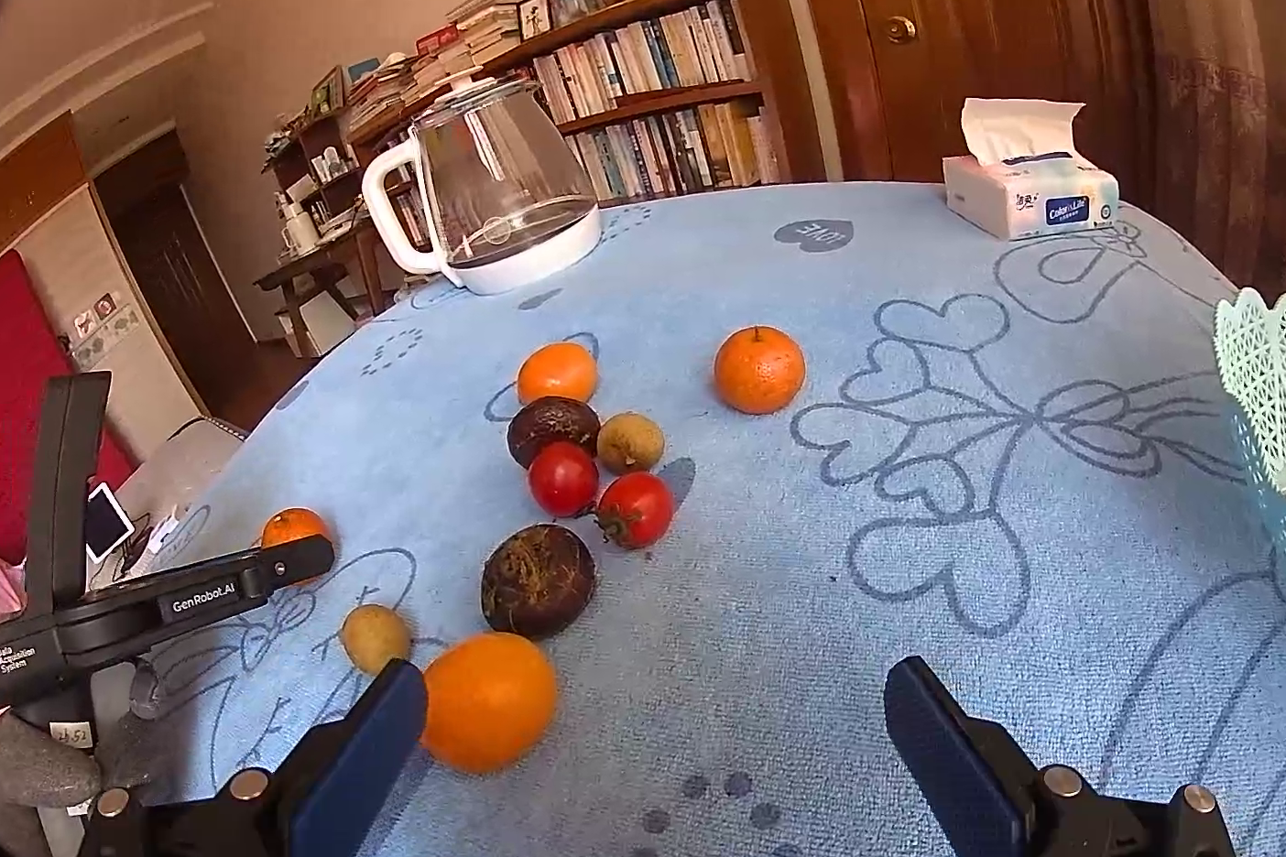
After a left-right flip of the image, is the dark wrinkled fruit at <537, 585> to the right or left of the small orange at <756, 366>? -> Right.
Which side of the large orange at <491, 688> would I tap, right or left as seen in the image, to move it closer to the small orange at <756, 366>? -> Left.
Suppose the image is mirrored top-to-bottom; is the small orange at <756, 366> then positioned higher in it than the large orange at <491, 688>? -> No.
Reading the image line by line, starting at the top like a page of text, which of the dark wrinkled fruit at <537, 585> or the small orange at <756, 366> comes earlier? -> The small orange.
